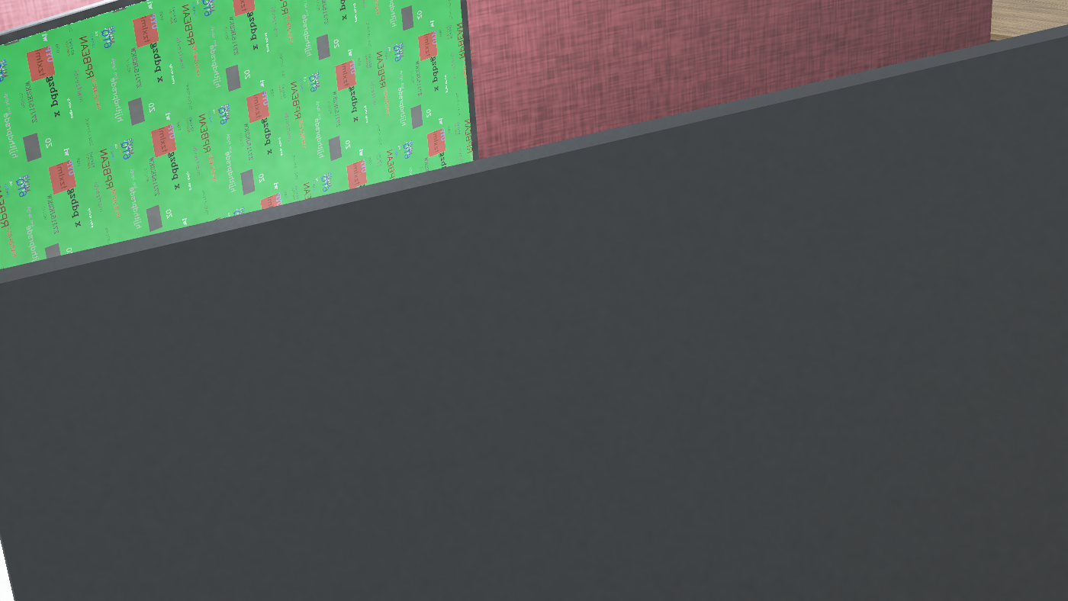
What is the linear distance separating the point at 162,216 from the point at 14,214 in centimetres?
15.5

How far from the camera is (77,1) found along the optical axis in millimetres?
2133

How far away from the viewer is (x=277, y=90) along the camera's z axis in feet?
5.980

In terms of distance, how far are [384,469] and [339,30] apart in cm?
68.3

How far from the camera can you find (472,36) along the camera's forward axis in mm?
2357

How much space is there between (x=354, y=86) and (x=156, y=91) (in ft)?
0.762

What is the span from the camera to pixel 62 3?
2.126 meters

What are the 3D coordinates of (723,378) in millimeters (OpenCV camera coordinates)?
(140, 58, 1387)

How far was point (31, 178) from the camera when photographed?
166.4 cm

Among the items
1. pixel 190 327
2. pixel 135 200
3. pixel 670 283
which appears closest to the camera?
pixel 190 327

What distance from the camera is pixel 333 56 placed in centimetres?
185.8

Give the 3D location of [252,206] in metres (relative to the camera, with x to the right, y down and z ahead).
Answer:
(-0.276, -0.093, 1.845)

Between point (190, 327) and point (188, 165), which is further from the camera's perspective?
point (188, 165)

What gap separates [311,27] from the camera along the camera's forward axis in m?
1.828

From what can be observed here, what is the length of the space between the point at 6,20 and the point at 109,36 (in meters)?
0.489

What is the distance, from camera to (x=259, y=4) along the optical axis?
1.778 metres

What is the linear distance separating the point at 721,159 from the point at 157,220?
2.206ft

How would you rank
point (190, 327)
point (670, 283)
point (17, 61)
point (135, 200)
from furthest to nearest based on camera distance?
point (135, 200), point (17, 61), point (670, 283), point (190, 327)

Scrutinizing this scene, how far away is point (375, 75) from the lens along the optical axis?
1903mm

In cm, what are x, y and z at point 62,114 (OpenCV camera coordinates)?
(-41.8, -16.5, 166.6)

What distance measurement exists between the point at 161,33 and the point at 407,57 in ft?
0.983
